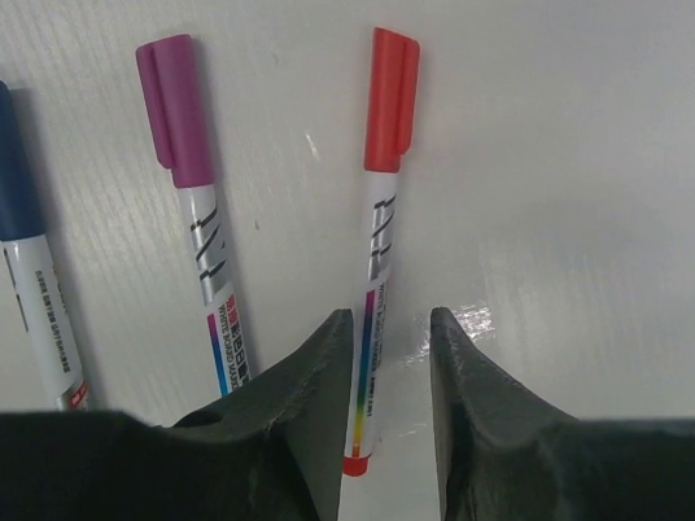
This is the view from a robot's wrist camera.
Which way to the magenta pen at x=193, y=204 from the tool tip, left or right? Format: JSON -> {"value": "left"}
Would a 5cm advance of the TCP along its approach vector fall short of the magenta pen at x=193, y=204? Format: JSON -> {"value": false}
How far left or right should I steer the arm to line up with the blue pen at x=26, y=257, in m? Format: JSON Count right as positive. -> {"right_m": -0.10}
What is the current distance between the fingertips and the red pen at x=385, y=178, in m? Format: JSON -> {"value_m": 0.04}
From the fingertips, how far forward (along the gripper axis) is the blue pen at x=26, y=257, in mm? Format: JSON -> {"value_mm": 7}
